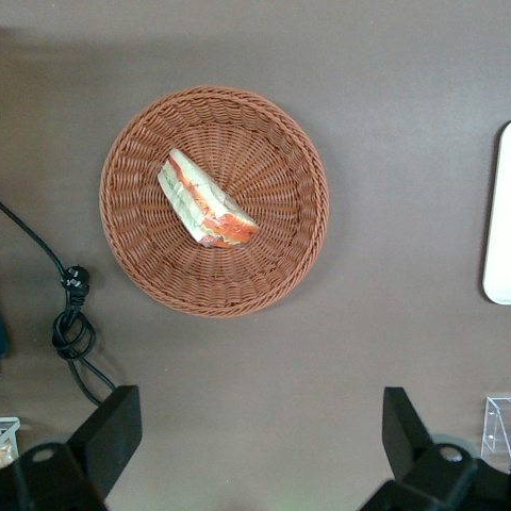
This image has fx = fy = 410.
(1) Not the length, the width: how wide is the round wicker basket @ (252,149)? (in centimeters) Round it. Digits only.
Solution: 29
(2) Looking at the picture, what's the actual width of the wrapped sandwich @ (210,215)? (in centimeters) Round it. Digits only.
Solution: 6
